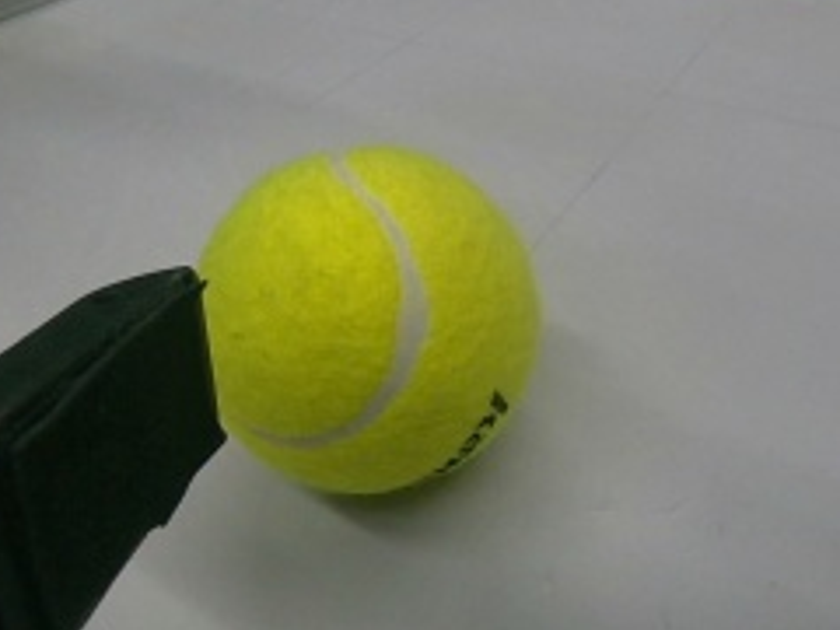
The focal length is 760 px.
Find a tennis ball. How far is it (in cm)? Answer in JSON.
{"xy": [376, 316], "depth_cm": 12.0}
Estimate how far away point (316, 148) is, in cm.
26.7
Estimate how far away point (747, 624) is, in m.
0.135
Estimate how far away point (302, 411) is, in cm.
12.2
